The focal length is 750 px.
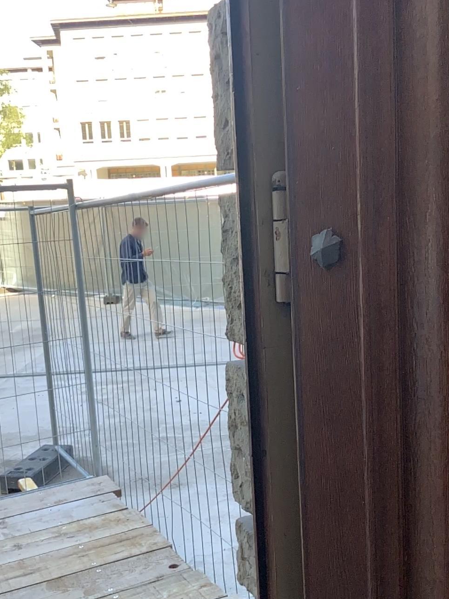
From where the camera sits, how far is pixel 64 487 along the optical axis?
14.5 ft

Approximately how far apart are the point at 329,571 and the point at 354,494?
0.17m

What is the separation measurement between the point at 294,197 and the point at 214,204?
1668 millimetres

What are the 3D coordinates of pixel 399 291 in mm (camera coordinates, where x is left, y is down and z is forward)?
(-275, -12, 1164)

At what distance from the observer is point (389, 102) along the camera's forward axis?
3.71ft

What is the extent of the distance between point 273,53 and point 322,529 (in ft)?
2.74

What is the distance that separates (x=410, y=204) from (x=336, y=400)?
350 millimetres

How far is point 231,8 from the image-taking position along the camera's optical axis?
1340 millimetres

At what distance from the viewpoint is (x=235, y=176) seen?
54.0 inches

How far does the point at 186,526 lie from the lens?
4.38m

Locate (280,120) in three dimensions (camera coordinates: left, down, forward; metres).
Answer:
(-0.10, -0.31, 1.28)

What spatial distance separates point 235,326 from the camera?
1405 millimetres

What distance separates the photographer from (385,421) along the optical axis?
47.3 inches

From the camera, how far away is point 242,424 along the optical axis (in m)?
1.44

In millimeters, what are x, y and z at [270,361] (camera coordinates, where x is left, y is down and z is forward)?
(-84, 114, 1355)

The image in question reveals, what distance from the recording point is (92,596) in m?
3.09
